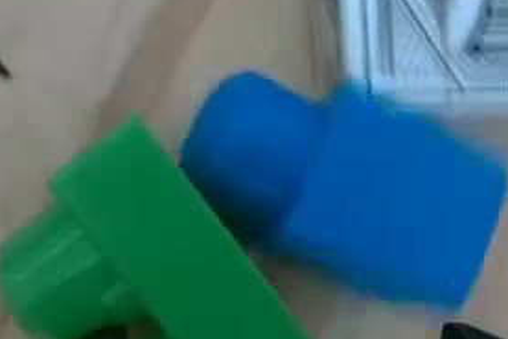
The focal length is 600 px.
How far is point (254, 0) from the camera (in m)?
0.13
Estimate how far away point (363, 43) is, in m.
0.12
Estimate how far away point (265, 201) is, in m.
0.10
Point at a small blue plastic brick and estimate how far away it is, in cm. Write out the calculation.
Pixel: (339, 179)
Opposite edges: (199, 114), (487, 247)
Size in pixels = sqrt((487 - 199)^2 + (247 - 114)^2) = 317 px
Real size: about 5.8 cm
Distance from the camera = focal length * real size / size in pixels = 600 * 5.8 / 317 = 11.0 cm
